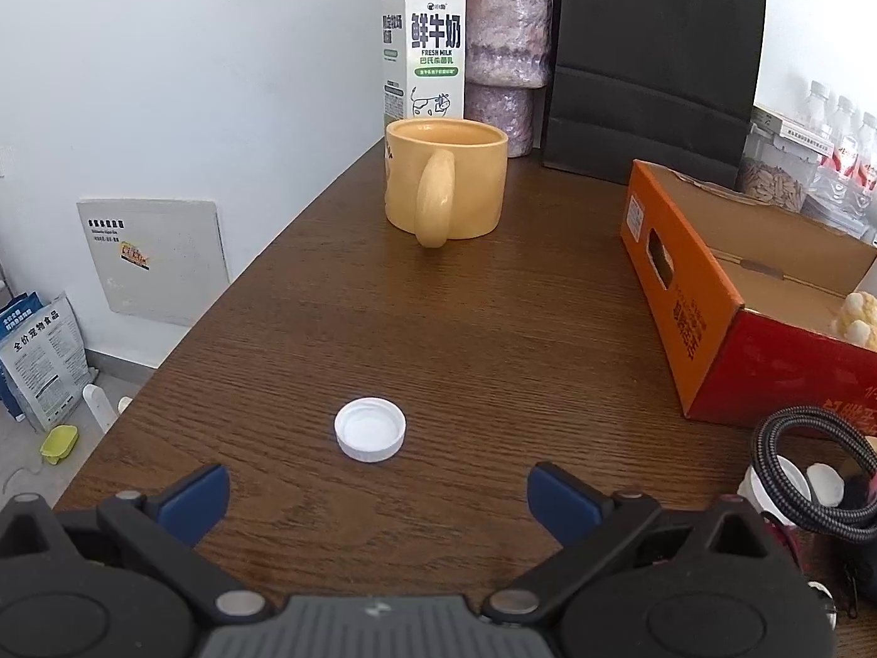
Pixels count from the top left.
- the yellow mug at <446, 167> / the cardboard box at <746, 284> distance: 11.4 inches
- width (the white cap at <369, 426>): 1.2 inches
